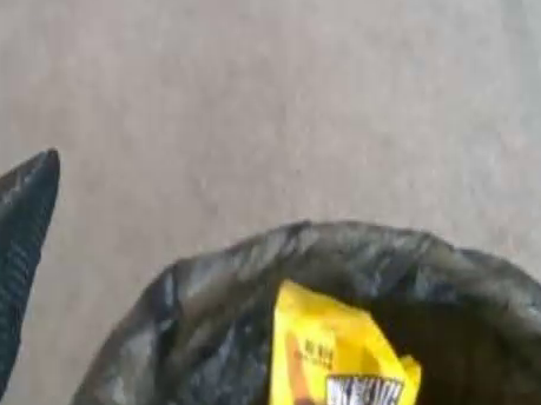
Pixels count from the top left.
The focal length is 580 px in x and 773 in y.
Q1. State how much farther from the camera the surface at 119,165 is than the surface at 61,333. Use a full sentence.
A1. From the viewpoint, the surface at 119,165 is farther than the surface at 61,333 by approximately 11.0 centimeters.

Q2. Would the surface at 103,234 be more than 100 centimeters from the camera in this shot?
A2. no

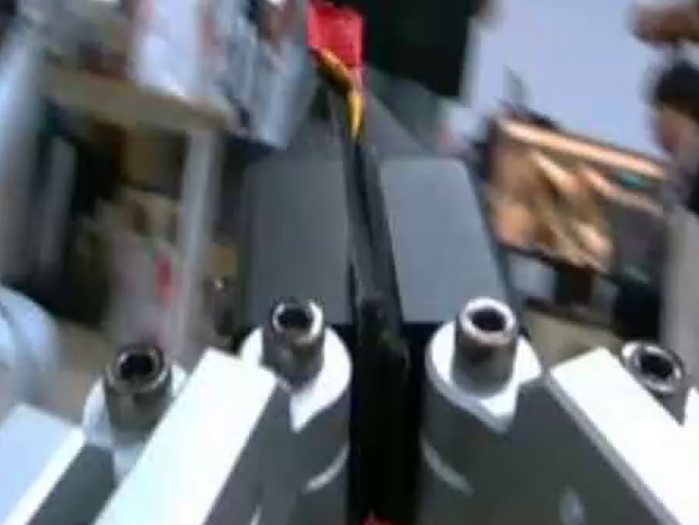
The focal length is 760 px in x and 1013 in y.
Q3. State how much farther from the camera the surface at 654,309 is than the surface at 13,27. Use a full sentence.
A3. From the viewpoint, the surface at 654,309 is farther than the surface at 13,27 by approximately 72.7 centimeters.

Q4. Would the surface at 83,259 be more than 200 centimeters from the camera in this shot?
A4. yes

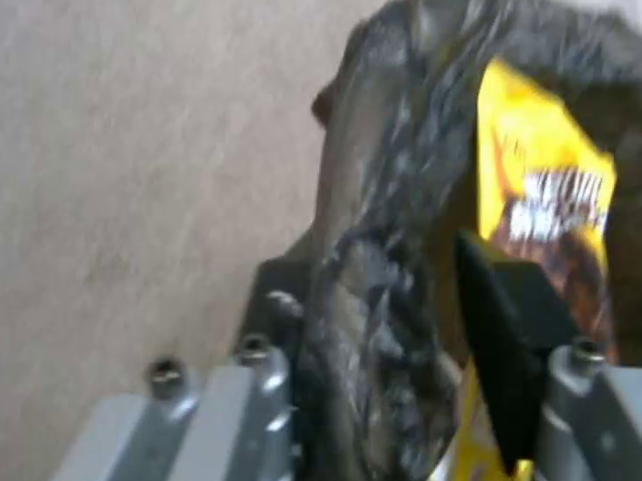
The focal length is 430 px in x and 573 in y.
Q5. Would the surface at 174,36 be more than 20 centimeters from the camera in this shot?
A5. yes

